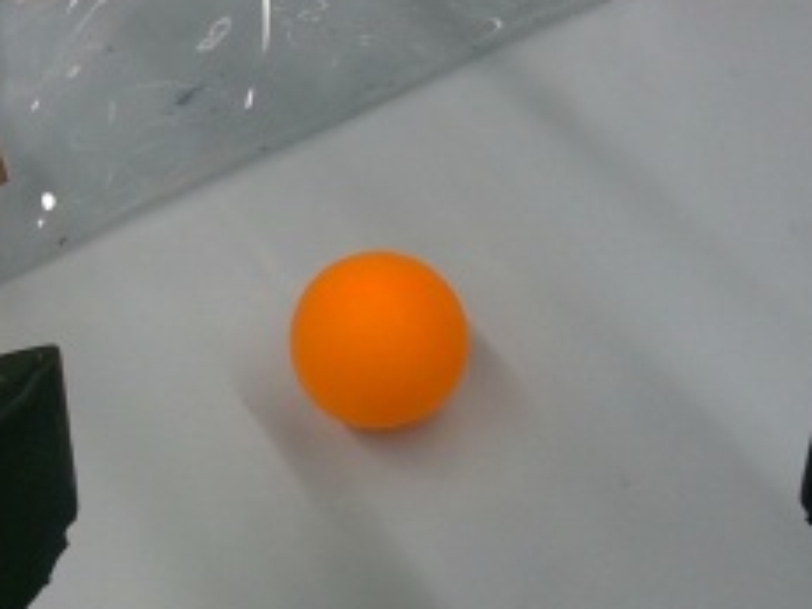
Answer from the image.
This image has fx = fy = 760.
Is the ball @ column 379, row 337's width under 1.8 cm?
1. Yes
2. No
2

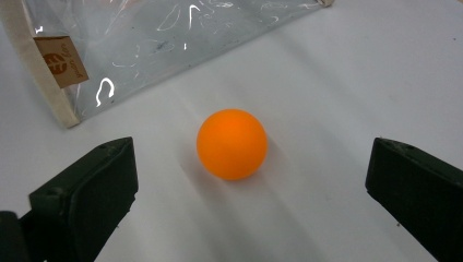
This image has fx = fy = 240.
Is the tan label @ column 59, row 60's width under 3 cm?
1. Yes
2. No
1

